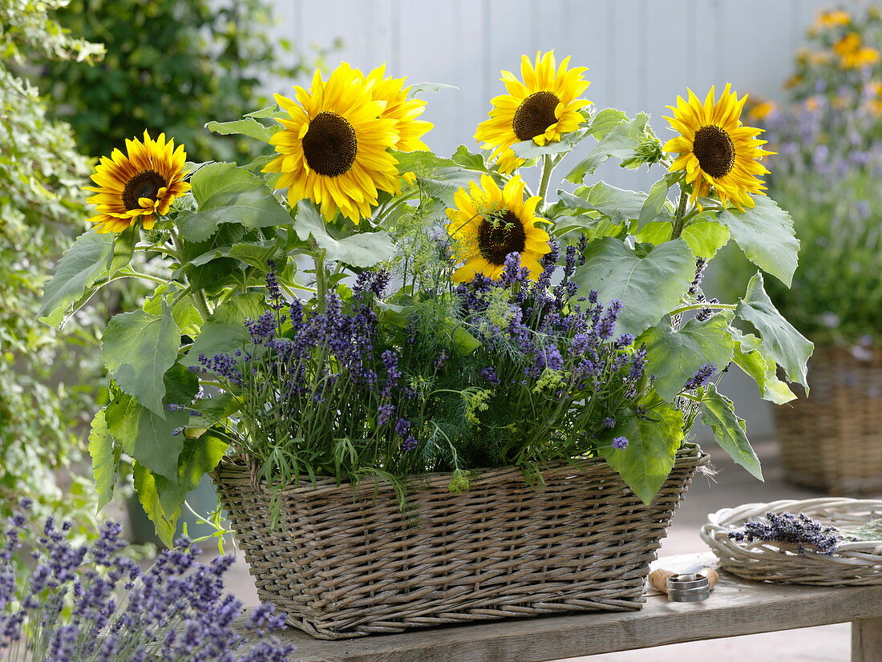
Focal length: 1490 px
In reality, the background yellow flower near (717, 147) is 0.15m wide.
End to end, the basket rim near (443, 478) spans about 0.54m.
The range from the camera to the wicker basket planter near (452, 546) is 1.63m.
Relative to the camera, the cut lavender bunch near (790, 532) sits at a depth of 1.80m.
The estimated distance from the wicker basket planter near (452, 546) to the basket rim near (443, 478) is 0.09m.
